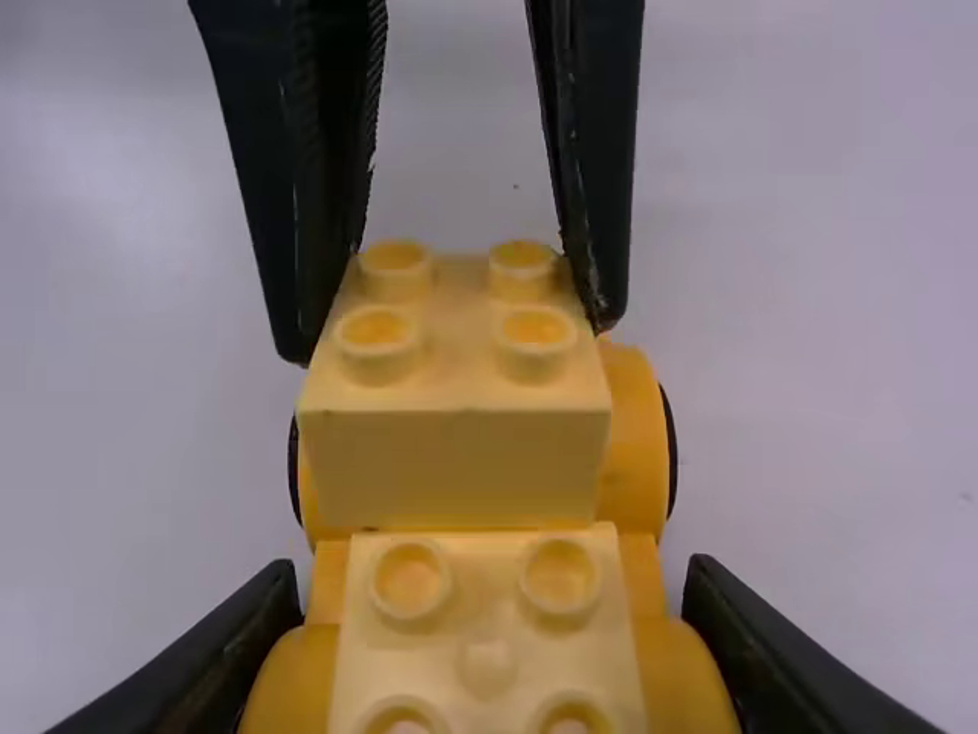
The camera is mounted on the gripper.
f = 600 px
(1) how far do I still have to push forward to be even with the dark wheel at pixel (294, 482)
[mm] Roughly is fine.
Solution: 6 mm
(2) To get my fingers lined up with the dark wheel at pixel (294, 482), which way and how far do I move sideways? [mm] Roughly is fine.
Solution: 31 mm left
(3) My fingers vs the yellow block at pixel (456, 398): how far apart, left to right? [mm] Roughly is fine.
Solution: 4 mm left
